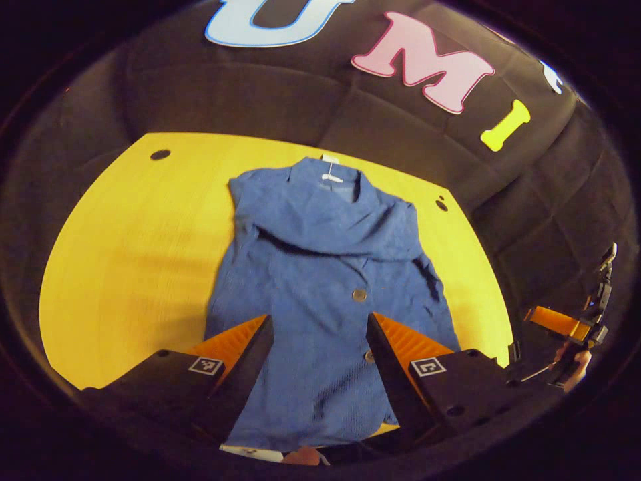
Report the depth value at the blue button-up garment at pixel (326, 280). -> Roughly 313 mm.
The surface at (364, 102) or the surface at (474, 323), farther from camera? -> My answer is the surface at (364, 102).
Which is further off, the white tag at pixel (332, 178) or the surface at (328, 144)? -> The surface at (328, 144) is deeper.
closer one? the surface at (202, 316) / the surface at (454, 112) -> The surface at (202, 316) is closest.
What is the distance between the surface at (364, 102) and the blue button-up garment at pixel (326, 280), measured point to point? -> I'd say 521 mm.
